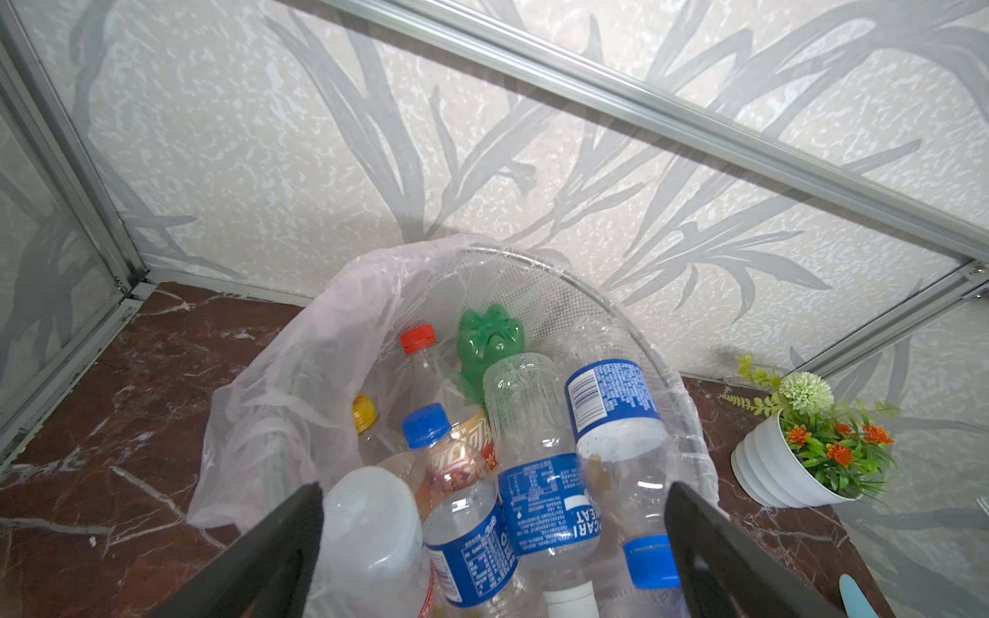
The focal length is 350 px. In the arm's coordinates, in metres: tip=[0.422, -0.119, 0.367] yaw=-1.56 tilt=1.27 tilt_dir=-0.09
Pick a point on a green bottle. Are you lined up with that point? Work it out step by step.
Green bottle: pixel (489, 336)
Spot straight below the gripper: (411, 590)
Error right in the picture ≈ 0.040 m
Error up in the picture ≈ 0.163 m
Picture right, in the arm's axes = (cos(yaw), sin(yaw)) = (cos(-1.56), sin(-1.56)) = (0.011, -1.000)
Picture up, in the arm's axes = (-sin(yaw), cos(yaw)) = (1.000, 0.011)
Move = error right * picture right + error up * picture up = 0.040 * (0.011, -1.000) + 0.163 * (1.000, 0.011) = (0.163, -0.038) m
New position = tip + move = (0.422, -0.119) + (0.163, -0.038) = (0.585, -0.157) m
Length of the move = sqrt(0.163^2 + (-0.038)^2) = 0.167 m
Lined up (within 0.02 m)? 0.167 >= 0.02, so no
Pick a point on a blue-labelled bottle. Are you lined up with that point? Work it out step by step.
Blue-labelled bottle: pixel (551, 516)
Spot straight below the gripper: (411, 590)
Error right in the picture ≈ 0.077 m
Error up in the picture ≈ 0.034 m
Picture right, in the arm's axes = (cos(yaw), sin(yaw)) = (cos(-1.56), sin(-1.56)) = (0.011, -1.000)
Picture up, in the arm's axes = (-sin(yaw), cos(yaw)) = (1.000, 0.011)
Move = error right * picture right + error up * picture up = 0.077 * (0.011, -1.000) + 0.034 * (1.000, 0.011) = (0.035, -0.077) m
New position = tip + move = (0.422, -0.119) + (0.035, -0.077) = (0.457, -0.196) m
Length of the move = sqrt(0.035^2 + (-0.077)^2) = 0.085 m
Lined up (within 0.02 m)? 0.085 >= 0.02, so no
